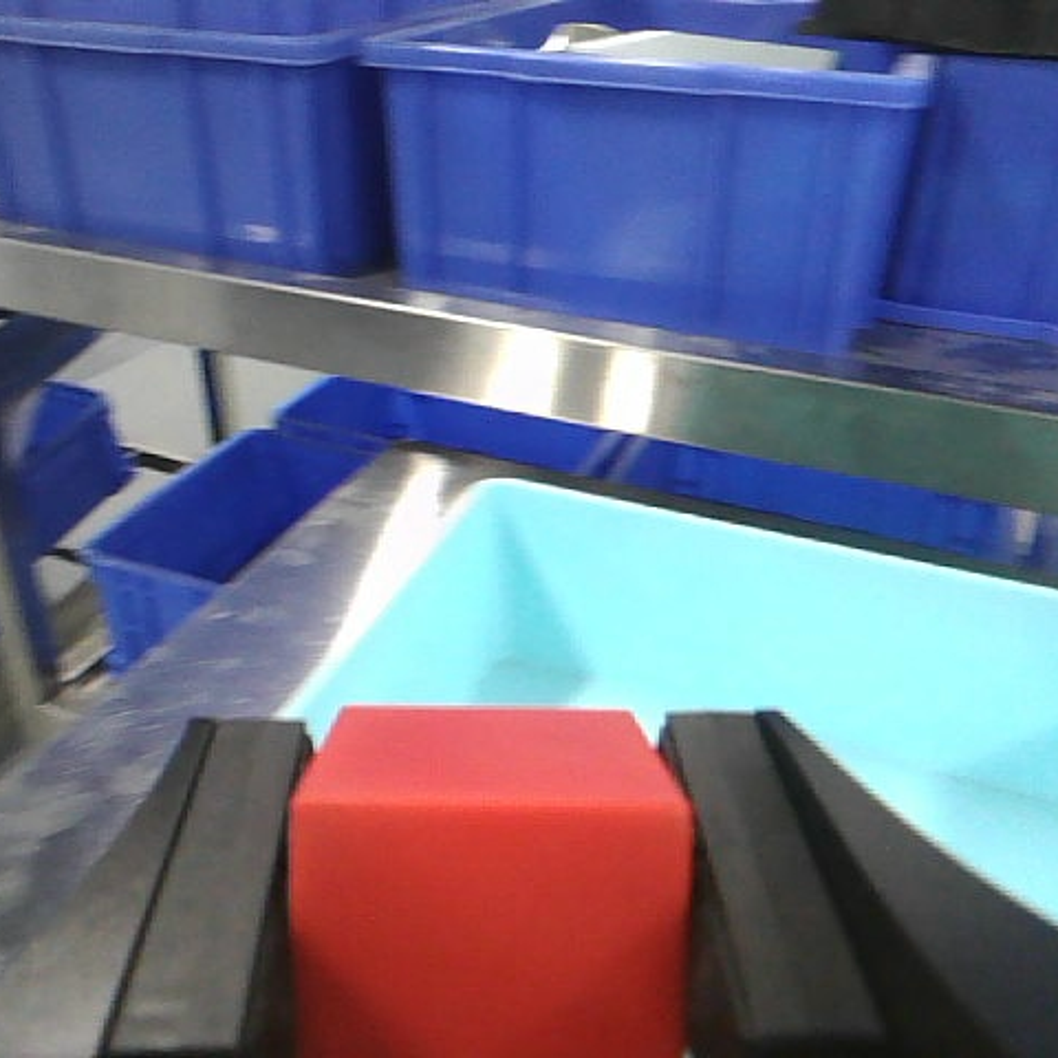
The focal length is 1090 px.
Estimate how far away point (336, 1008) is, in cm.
9.5
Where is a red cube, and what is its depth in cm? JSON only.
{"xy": [492, 858], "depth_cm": 9.2}
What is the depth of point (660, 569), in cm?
45.4
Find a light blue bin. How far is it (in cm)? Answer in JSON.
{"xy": [1012, 715], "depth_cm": 41.7}
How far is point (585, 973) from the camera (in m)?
0.095
